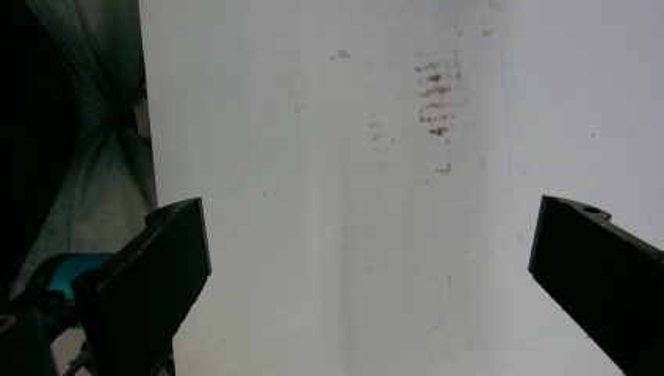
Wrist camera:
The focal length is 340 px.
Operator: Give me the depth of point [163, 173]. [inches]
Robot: Approximately 11.0 in
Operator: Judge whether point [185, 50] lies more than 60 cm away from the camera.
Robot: Nope
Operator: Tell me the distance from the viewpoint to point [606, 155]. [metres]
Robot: Approximately 0.300 m
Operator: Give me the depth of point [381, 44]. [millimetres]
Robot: Approximately 288 mm
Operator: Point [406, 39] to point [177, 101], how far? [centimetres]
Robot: Approximately 19.9 cm
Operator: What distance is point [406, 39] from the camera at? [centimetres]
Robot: Approximately 28.9 cm
